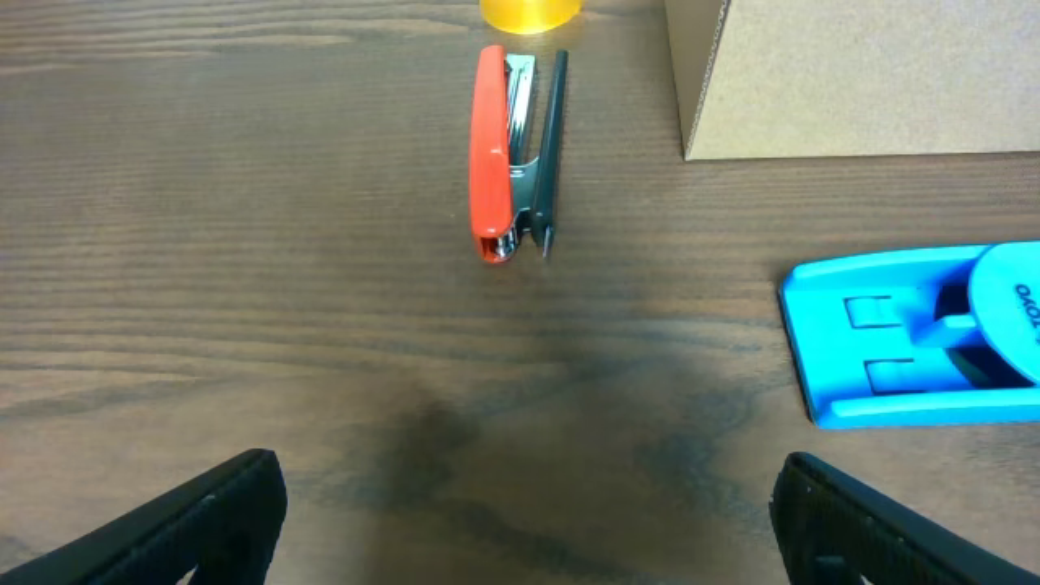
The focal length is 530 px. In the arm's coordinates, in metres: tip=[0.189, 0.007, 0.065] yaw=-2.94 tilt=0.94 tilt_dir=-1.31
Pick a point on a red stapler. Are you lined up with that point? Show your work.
Red stapler: pixel (511, 184)
Where the gripper would land if lowered straight down: (540, 516)
Gap right in the image ~ -0.008 m
Gap up in the image ~ 0.114 m
Image right, in the arm's axes = (cos(yaw), sin(yaw)) = (cos(-2.94), sin(-2.94)) = (-0.980, -0.200)
Image up, in the arm's axes = (-sin(yaw), cos(yaw)) = (0.200, -0.980)
Move = gap right * image right + gap up * image up = -0.008 * (-0.980, -0.200) + 0.114 * (0.200, -0.980) = (0.031, -0.110) m
New position = tip + move = (0.189, 0.007) + (0.031, -0.110) = (0.220, -0.103) m
Distance to move = sqrt(0.031**2 + (-0.110)**2) = 0.114 m
Lined up (within 0.02 m)? 0.114 >= 0.02, so no
